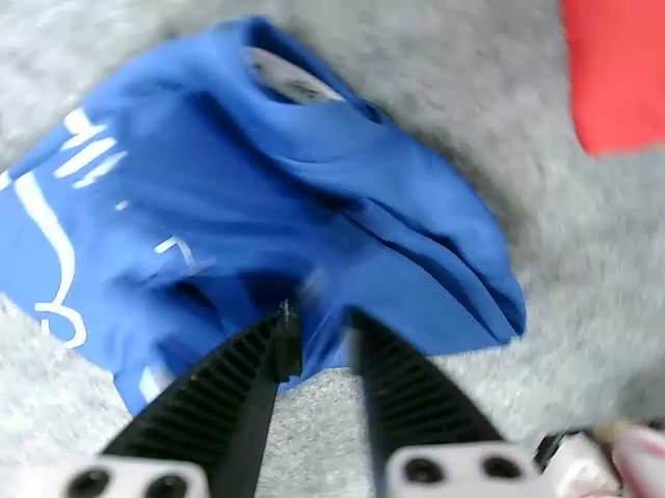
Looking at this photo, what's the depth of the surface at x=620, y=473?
236 millimeters
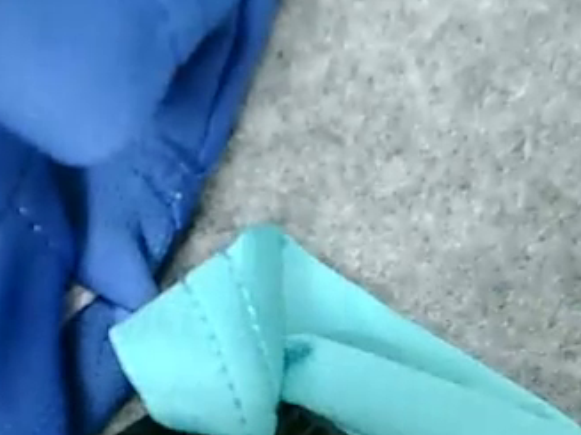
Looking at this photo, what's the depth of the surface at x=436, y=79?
131 millimeters
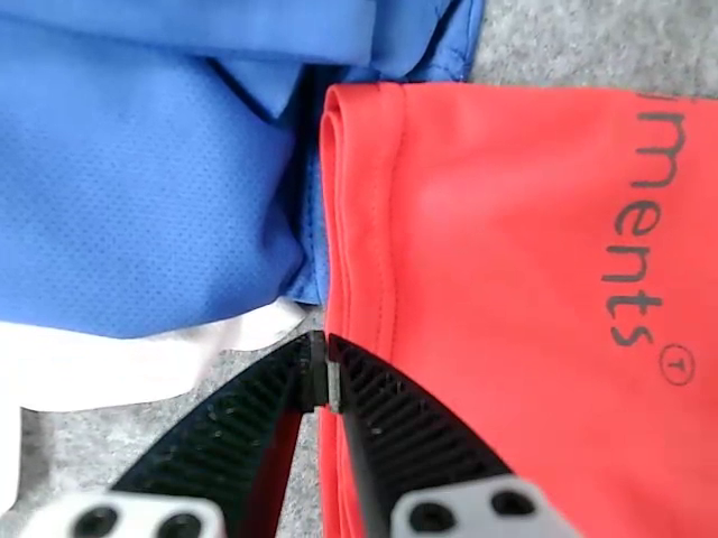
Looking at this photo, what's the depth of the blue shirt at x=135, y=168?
103 millimeters
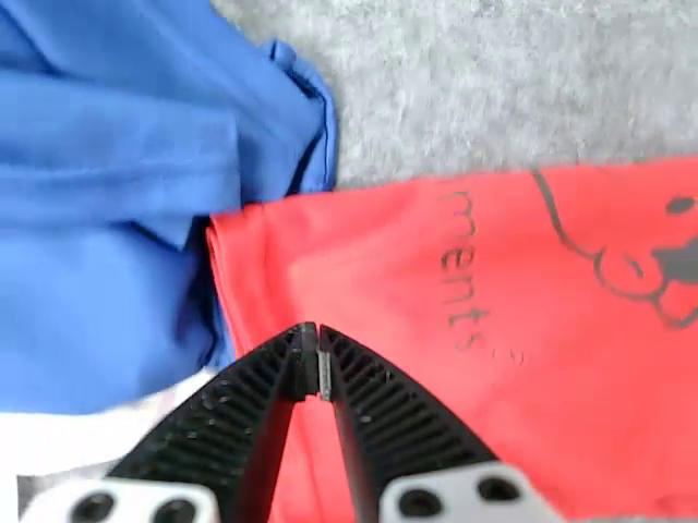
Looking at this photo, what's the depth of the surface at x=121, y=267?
156 millimeters
